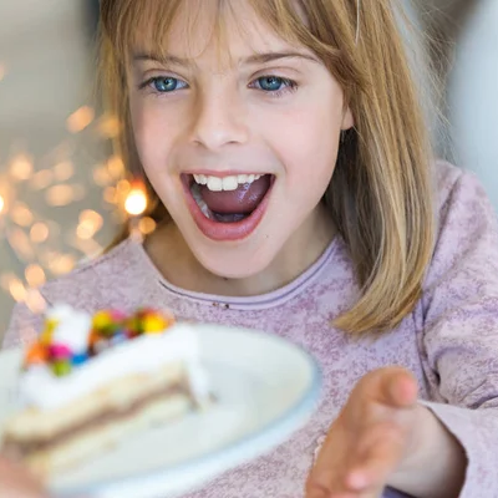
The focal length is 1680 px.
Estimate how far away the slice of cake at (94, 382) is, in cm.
70.8
